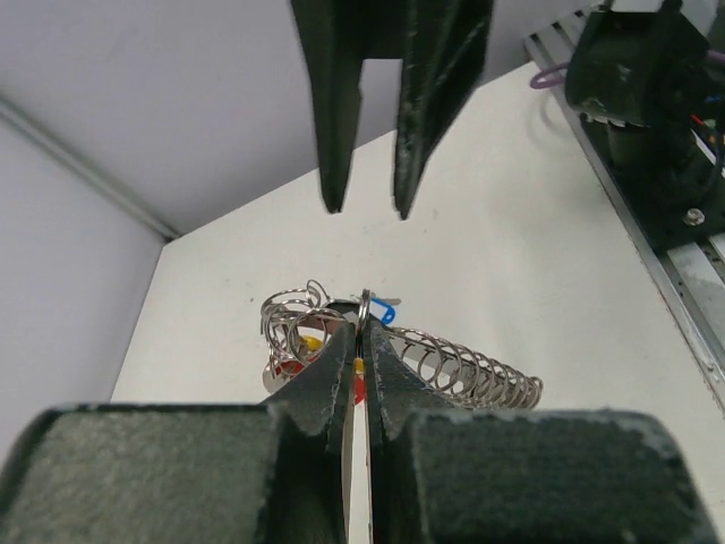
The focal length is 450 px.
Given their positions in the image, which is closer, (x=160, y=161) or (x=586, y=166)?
(x=586, y=166)

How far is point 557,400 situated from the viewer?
34.0 cm

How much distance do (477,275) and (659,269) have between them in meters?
0.153

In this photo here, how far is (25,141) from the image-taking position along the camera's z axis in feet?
2.302

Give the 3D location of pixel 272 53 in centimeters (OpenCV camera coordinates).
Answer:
(-12.7, -31.2, 61.9)

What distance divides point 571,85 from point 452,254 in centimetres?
19.1

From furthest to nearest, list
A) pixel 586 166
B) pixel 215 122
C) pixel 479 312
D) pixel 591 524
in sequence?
pixel 215 122
pixel 586 166
pixel 479 312
pixel 591 524

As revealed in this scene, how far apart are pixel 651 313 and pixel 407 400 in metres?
0.334

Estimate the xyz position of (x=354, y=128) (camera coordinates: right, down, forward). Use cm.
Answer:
(-0.3, -5.5, 16.6)

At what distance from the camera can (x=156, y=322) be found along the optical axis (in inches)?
27.86

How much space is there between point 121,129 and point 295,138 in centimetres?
28.0

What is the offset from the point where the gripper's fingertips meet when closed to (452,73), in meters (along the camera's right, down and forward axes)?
(0.033, -0.093, 0.015)

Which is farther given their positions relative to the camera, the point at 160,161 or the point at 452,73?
the point at 160,161

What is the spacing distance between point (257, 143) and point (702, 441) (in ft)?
2.240

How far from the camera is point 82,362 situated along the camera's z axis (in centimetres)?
66.5

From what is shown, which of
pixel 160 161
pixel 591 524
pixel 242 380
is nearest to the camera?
pixel 591 524

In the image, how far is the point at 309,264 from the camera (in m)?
0.585

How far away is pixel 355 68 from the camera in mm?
161

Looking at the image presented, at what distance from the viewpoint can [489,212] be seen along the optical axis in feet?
1.560

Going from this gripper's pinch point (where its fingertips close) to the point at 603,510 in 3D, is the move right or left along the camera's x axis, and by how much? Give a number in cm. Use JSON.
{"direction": "right", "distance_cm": 1.6}

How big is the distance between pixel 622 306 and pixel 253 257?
1.598 feet

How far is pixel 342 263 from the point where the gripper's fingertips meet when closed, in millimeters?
406

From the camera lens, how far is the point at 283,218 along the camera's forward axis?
0.679 metres

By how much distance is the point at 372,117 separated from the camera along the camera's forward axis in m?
0.695

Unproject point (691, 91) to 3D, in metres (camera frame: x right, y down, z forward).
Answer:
(0.235, -0.132, 0.314)

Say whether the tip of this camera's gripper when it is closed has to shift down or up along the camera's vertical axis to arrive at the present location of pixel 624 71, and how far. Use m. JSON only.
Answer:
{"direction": "up", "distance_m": 0.164}
